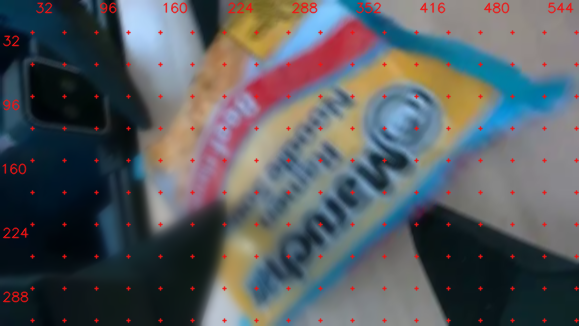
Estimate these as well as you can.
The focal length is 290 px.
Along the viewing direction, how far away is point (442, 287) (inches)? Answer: 3 inches
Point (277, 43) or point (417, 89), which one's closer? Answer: point (417, 89)
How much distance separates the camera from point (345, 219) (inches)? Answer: 3 inches
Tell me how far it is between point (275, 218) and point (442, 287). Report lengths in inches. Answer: 2 inches
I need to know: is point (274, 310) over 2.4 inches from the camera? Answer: yes
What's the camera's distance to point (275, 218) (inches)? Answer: 4 inches
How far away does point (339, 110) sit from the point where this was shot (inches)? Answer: 4 inches
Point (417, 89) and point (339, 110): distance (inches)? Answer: 1 inch
